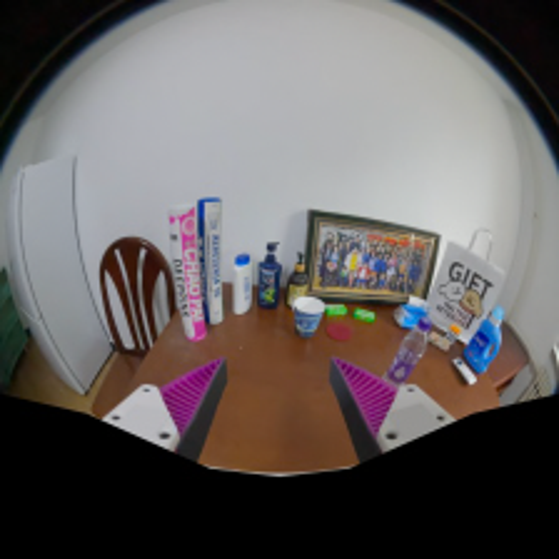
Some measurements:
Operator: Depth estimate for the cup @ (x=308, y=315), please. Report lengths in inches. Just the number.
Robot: 23.7
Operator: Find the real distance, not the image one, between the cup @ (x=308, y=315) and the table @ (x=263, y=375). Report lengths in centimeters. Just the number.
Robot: 20.6
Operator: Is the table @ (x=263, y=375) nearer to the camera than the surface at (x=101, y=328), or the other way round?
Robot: table @ (x=263, y=375)
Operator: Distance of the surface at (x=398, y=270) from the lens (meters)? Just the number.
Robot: 0.825
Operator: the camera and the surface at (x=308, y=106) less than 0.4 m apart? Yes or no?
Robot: No.
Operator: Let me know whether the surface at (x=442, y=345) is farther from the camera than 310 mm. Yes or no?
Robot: Yes.
